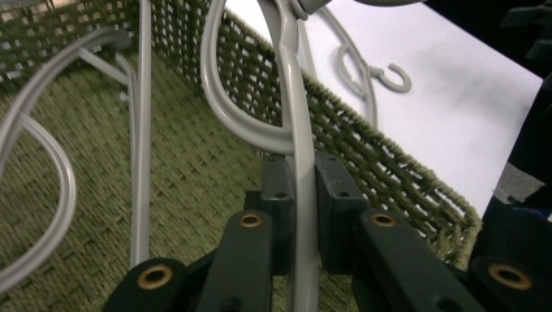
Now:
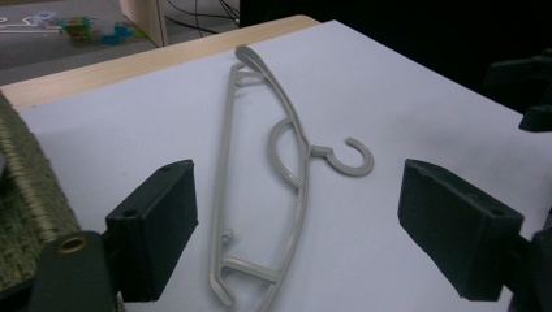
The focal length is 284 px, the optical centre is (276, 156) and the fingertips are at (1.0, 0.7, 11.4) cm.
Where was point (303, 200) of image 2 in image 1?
[372, 104]
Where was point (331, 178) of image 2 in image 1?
[384, 92]
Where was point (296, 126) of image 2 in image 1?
[353, 52]
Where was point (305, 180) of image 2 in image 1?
[370, 89]
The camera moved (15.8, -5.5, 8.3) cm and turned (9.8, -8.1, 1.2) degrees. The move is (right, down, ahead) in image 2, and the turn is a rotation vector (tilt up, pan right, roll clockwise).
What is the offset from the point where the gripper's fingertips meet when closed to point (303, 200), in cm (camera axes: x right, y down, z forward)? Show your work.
Match in image 1: (372, 104)
Lens distortion: small
With the camera's turn undone = (372, 104) rotated by (-9.8, 8.1, -1.2) degrees = (417, 149)
Shift in x = 417 - 303 = 114 px
Pixels from centre = 417 - 276 = 141 px
Depth = (focal length × move right - pixels from centre × move ahead) / shift = (284 × 15.8 - 141 × 8.3) / 114 = (4487.2 - 1170.3) / 114 = 3316.9 / 114 = 29.1 cm
Right of the camera = (x - centre x) × depth / focal length = (303 - 276) × 29.1 / 284 = 2.8 cm
Down from the camera = (y - centre y) × depth / focal length = (200 - 156) × 29.1 / 284 = 4.5 cm
Offset = (right, down, depth) - fingertips = (2.8, 4.5, 29.1) - (1.0, 0.7, 11.4) = (1.8, 3.8, 17.7) cm
Between the fingers? no
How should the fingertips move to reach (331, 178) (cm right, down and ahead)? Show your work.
Match in image 1: (384, 92)
Lens distortion: small
With the camera's turn undone = (384, 92) rotated by (-9.8, 8.1, -1.2) degrees = (429, 136)
Shift in x = 429 - 331 = 98 px
Pixels from centre = 429 - 276 = 153 px
Depth = (focal length × move right - pixels from centre × move ahead) / shift = (284 × 15.8 - 153 × 8.3) / 98 = (4487.2 - 1269.9) / 98 = 3217.3 / 98 = 32.8 cm
Right of the camera = (x - centre x) × depth / focal length = (331 - 276) × 32.8 / 284 = 6.4 cm
Down from the camera = (y - centre y) × depth / focal length = (178 - 156) × 32.8 / 284 = 2.5 cm
Offset = (right, down, depth) - fingertips = (6.4, 2.5, 32.8) - (1.0, 0.7, 11.4) = (5.4, 1.8, 21.4) cm
Between the fingers? no
